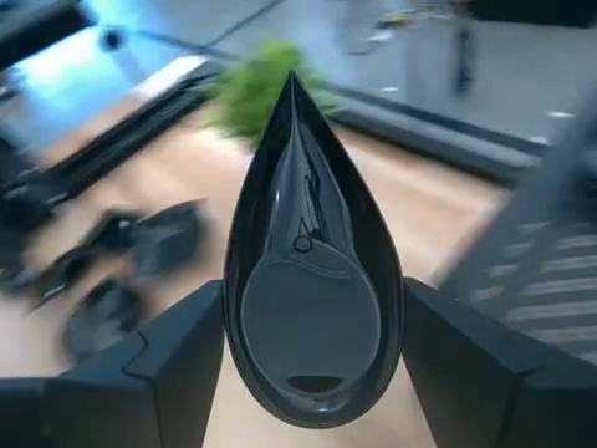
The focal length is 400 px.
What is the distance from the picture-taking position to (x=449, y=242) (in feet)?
1.223

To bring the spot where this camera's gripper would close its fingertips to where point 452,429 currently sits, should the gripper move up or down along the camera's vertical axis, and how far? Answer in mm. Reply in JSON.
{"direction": "down", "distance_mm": 21}

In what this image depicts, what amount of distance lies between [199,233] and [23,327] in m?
0.213

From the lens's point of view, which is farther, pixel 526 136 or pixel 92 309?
pixel 526 136

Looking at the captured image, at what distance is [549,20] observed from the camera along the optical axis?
6.797 feet

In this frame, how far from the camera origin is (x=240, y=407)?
31.2cm

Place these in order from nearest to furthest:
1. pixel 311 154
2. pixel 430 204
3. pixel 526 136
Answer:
1. pixel 311 154
2. pixel 430 204
3. pixel 526 136

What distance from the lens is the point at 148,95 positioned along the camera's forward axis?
0.665 m

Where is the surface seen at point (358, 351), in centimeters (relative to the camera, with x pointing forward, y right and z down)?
(9.9, 1.5, 3.1)

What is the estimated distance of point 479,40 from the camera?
212.1 cm

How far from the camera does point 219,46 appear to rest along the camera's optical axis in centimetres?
277.3

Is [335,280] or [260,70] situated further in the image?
[260,70]

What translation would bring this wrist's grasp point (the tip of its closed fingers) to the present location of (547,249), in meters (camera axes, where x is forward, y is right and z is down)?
(0.088, 0.114, -0.007)

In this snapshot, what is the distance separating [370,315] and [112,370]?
0.061 metres

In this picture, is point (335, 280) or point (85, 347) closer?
point (335, 280)

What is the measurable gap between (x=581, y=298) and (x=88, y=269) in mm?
444

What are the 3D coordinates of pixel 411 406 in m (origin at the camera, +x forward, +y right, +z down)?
(0.290, 0.080, 0.130)

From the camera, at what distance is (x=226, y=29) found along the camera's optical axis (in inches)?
115.09

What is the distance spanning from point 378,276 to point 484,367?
3.3 centimetres

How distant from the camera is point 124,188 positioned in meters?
0.527

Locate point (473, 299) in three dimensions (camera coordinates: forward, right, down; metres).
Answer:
(0.189, 0.080, 0.034)

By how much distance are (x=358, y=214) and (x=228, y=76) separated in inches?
12.89

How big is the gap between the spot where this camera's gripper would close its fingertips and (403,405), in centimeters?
22.4

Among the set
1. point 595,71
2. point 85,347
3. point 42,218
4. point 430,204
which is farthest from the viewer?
point 595,71

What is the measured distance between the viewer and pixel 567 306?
17.8 centimetres

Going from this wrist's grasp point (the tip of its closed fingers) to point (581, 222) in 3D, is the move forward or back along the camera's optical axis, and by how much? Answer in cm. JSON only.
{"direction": "forward", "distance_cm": 9.4}

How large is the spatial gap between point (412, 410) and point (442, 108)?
69.37 inches
